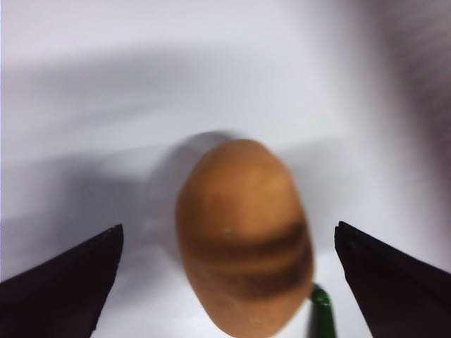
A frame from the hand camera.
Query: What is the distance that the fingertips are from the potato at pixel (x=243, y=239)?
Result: Around 0.007 meters to the potato at pixel (x=243, y=239).
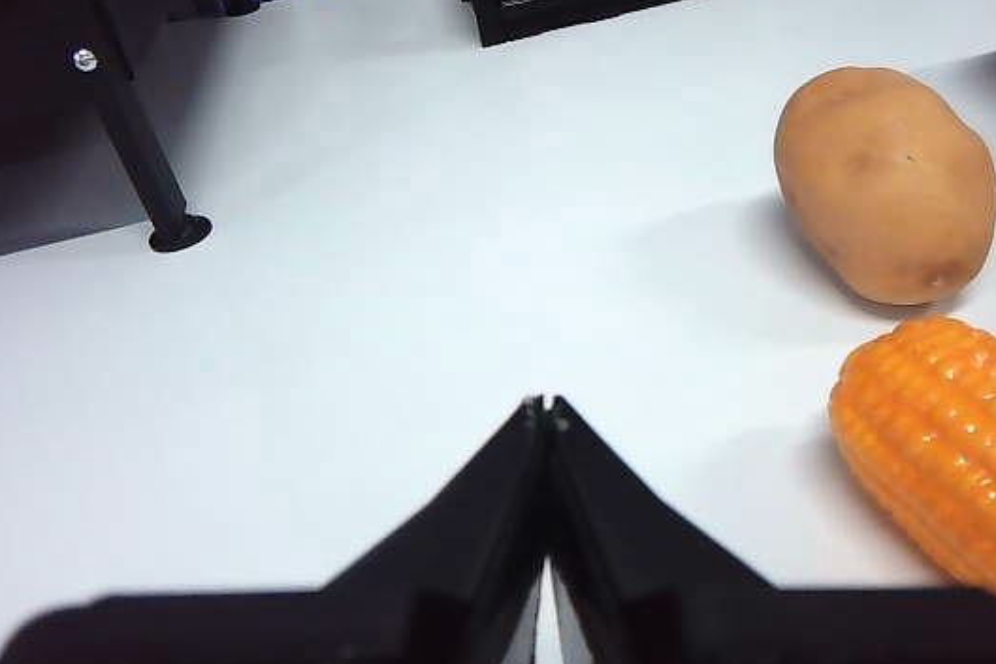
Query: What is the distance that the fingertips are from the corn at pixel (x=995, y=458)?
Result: Around 0.111 meters to the corn at pixel (x=995, y=458).
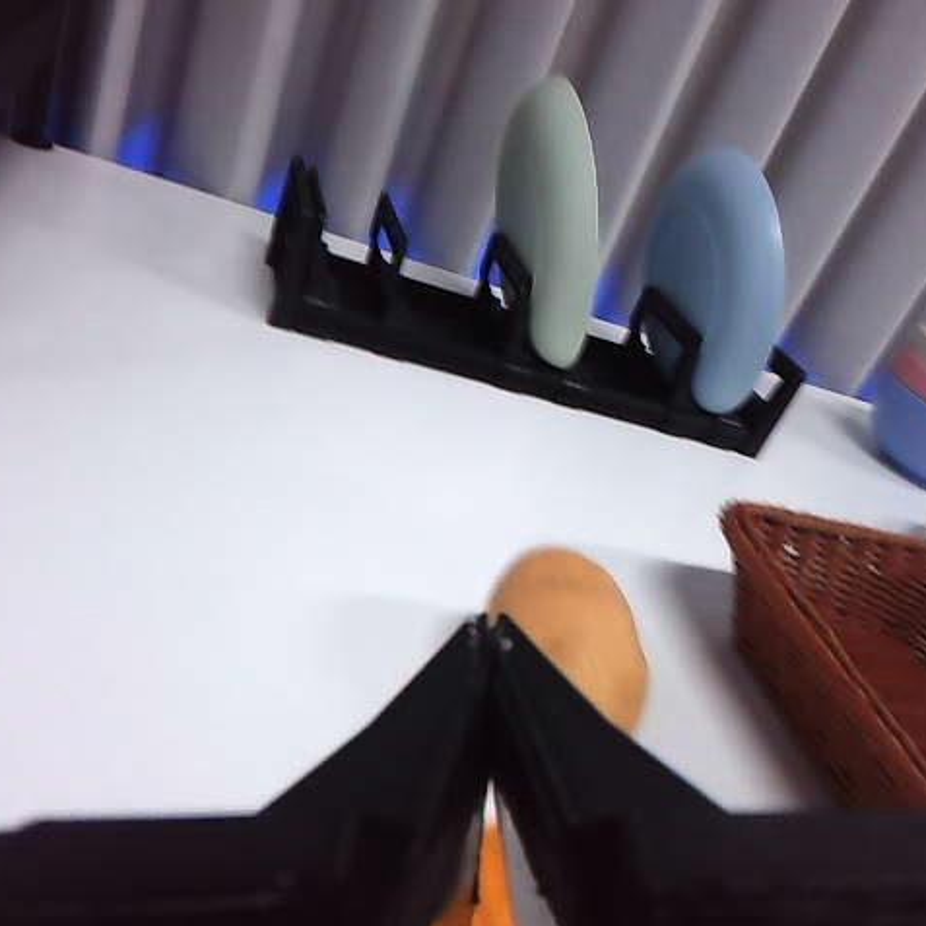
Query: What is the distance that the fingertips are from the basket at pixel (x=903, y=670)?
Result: Around 0.431 meters to the basket at pixel (x=903, y=670).
